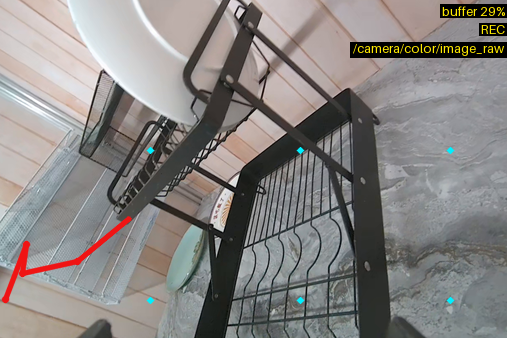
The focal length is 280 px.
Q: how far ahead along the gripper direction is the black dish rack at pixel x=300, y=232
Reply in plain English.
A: Around 12 inches forward.
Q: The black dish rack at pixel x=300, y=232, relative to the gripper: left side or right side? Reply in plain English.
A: For the black dish rack at pixel x=300, y=232, it's right.
